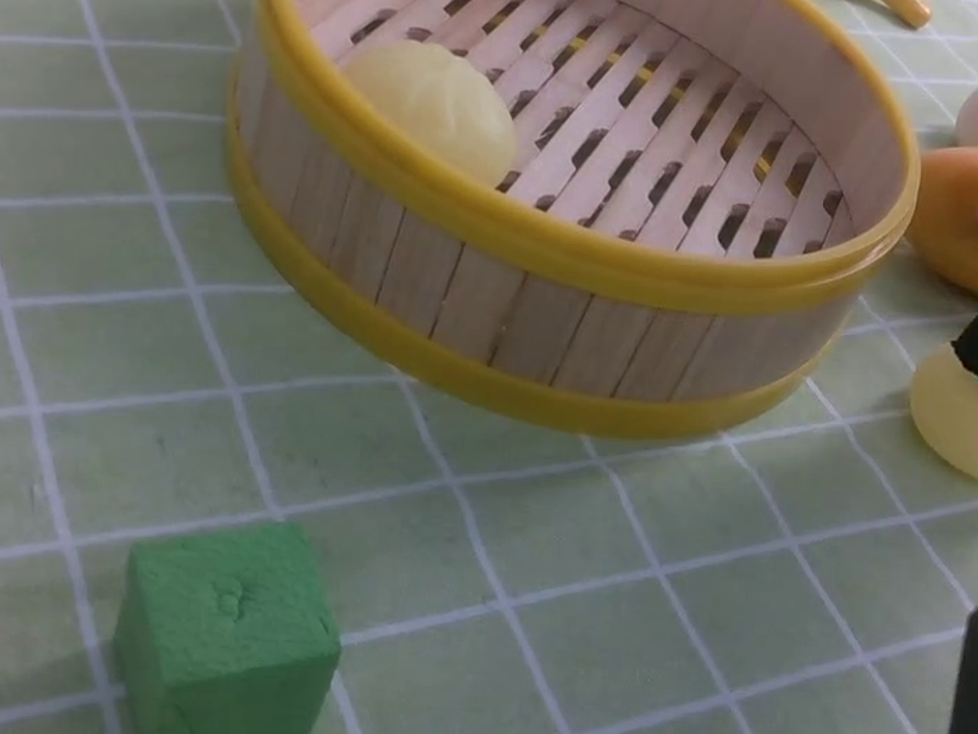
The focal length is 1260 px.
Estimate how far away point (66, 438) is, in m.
0.305
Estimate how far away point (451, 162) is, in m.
0.347
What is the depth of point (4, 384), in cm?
30.9
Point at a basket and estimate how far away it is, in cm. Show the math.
Location: (613, 293)
Opposite edges: (254, 15), (857, 291)
Size in the image = √((857 − 254)² + (291 − 15)²) = 663 px
True size ≈ 18.8 cm
Distance = focal length × true size ÷ size in the image = 1260 × 18.8 ÷ 663 = 35.7 cm
